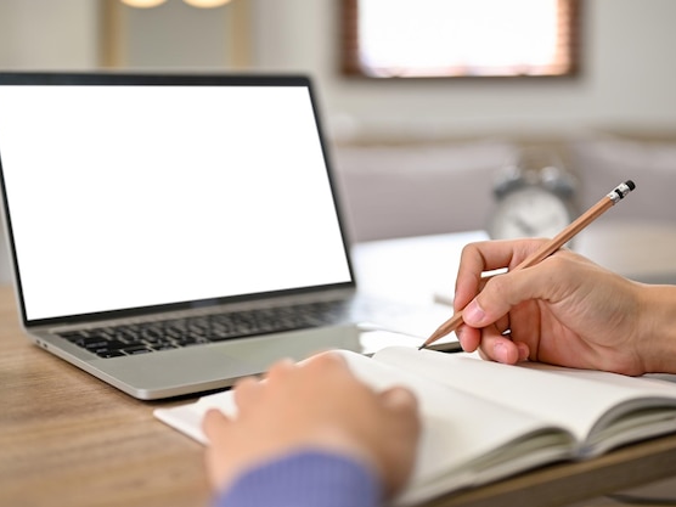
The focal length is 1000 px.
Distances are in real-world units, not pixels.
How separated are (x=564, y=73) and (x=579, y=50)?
3.8 inches

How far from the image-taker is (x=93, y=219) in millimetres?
1064

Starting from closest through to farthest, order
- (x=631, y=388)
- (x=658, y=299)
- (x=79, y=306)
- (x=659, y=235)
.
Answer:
(x=631, y=388) < (x=658, y=299) < (x=79, y=306) < (x=659, y=235)

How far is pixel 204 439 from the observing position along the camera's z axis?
657 mm

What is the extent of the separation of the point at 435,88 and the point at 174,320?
247cm

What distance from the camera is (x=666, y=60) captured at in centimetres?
385

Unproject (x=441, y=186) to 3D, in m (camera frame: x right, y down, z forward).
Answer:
(0.28, -0.18, 2.74)

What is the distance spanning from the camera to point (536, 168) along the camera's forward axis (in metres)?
2.10

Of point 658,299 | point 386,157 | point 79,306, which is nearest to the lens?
point 658,299

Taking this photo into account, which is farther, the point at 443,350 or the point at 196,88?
the point at 196,88

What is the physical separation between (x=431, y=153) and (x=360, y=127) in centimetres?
36

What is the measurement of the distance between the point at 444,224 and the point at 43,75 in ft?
5.49

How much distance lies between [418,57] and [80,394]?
2698mm

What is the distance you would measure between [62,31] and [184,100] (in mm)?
1820

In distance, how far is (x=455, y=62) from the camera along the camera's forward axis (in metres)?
3.39

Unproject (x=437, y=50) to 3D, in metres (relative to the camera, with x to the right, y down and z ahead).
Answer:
(0.33, -0.68, 3.36)

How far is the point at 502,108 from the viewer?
3515 mm

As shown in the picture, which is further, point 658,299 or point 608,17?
point 608,17

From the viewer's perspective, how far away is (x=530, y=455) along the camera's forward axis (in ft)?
2.01

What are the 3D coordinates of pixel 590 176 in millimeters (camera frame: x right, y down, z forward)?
(813, -247, 3216)

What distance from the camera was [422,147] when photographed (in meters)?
3.03

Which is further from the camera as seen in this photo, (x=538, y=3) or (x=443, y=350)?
(x=538, y=3)

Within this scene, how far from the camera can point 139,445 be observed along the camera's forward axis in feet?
2.16
